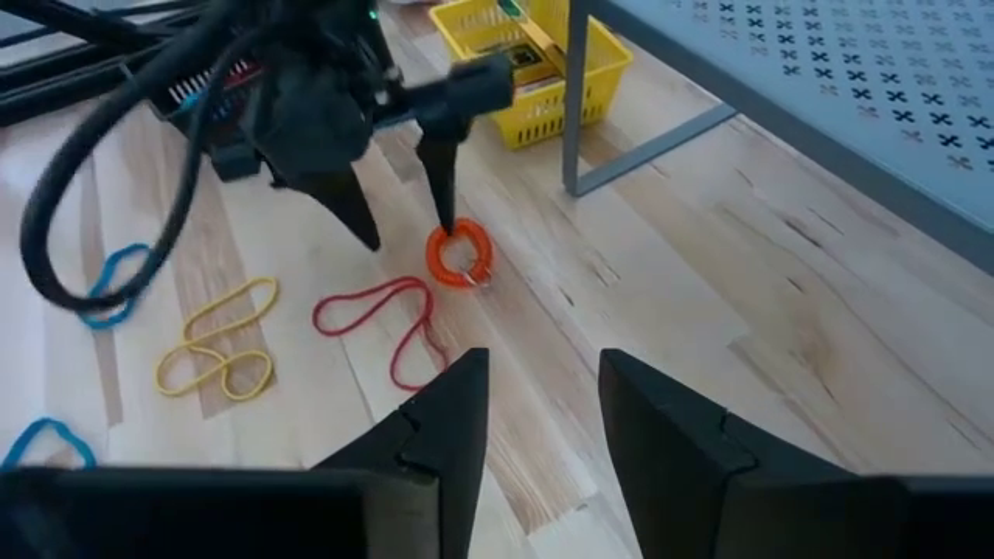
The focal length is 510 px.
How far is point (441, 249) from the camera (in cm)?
35.4
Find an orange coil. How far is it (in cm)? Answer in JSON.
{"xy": [471, 278], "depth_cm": 33.4}
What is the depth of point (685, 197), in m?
0.363
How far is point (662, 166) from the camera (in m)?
0.382
